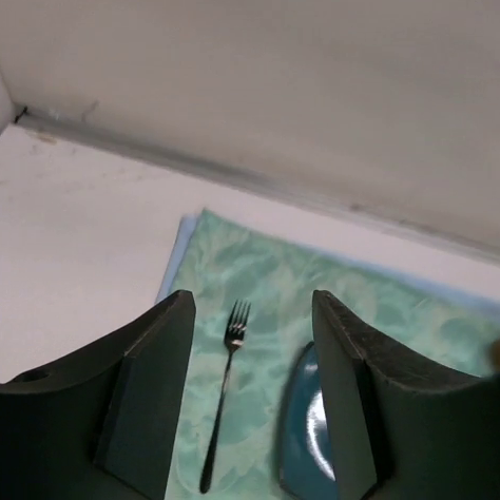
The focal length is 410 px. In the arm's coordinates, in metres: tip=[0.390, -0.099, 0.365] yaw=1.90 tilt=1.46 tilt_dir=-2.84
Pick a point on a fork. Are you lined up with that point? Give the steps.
Fork: at (234, 333)
Spot straight below the gripper: (182, 439)
Offset right in the picture ≈ 0.049 m
Offset up in the picture ≈ 0.119 m
Picture right, in the arm's axes = (cos(yaw), sin(yaw)) = (cos(1.90), sin(1.90)) = (-0.323, 0.946)
Picture up, in the arm's axes = (-sin(yaw), cos(yaw)) = (-0.946, -0.323)
Move = offset right · picture right + offset up · picture up = 0.049 · (-0.323, 0.946) + 0.119 · (-0.946, -0.323) = (-0.128, 0.008) m
Target = tip + move = (0.390, -0.099) + (-0.128, 0.008) = (0.262, -0.091) m
Length of the move = √((-0.128)² + 0.008²) = 0.128 m
Lined up (within 0.02 m)? 0.128 ≥ 0.02, so no
